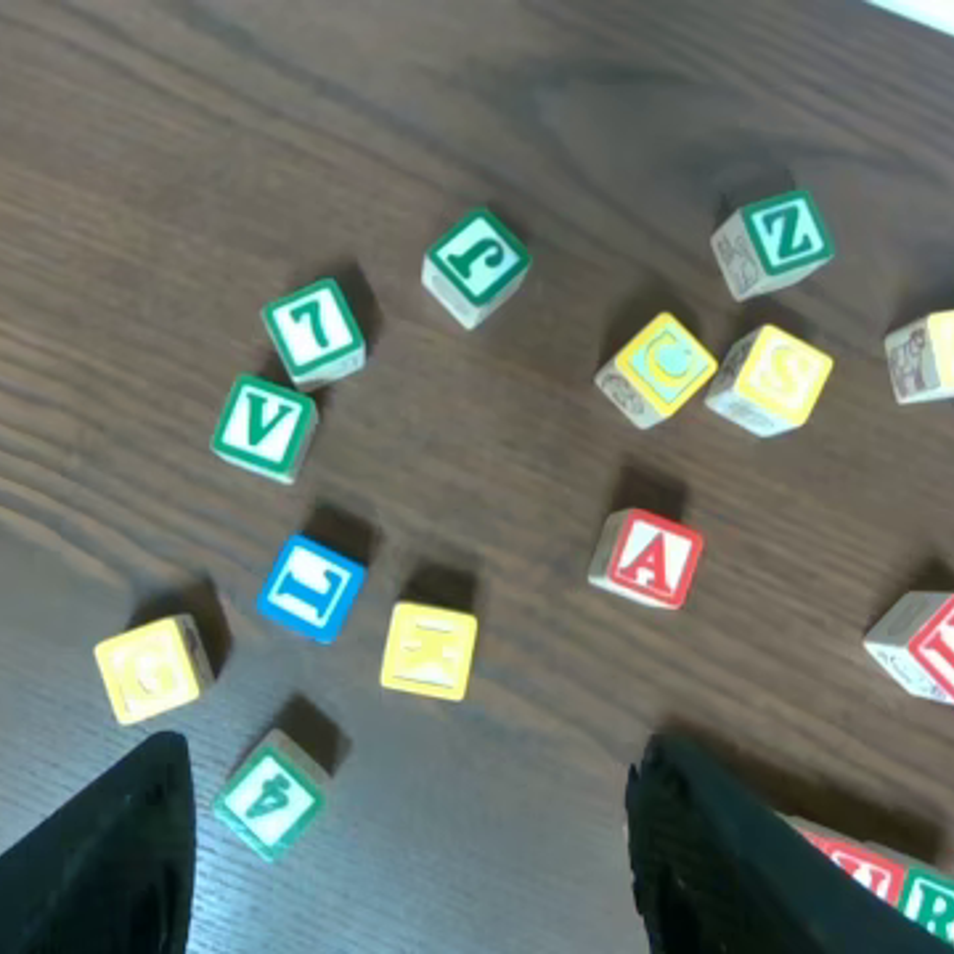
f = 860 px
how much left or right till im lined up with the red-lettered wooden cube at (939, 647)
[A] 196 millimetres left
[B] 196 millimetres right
B
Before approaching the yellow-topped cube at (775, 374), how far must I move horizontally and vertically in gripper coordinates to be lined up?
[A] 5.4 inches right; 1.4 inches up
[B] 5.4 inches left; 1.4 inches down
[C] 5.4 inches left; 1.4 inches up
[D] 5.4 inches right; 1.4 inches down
D
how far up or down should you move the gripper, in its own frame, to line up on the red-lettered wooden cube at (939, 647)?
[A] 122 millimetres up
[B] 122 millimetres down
B
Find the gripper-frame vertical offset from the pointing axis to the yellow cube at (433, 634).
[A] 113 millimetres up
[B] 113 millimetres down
B
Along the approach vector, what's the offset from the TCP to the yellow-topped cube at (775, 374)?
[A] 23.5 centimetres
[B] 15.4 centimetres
A
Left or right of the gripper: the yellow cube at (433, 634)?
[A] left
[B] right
B
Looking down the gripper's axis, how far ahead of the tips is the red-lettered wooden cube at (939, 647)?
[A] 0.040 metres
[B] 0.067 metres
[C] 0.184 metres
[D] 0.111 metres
C
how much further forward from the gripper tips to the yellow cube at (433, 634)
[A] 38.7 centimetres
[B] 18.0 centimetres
B
